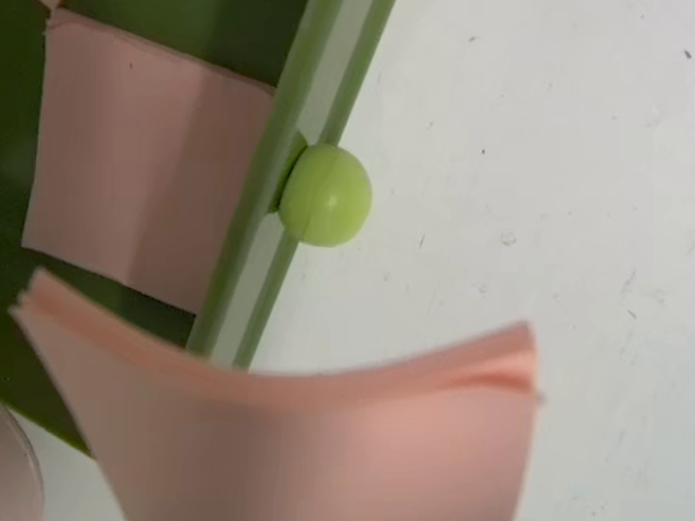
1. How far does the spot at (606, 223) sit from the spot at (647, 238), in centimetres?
1 cm
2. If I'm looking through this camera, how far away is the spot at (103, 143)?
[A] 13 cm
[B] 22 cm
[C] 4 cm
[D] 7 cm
B
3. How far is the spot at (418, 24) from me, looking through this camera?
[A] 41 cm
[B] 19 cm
B
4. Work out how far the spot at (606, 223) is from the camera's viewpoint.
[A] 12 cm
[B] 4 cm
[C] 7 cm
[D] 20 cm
D
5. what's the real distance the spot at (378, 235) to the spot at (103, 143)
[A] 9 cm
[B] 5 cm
A
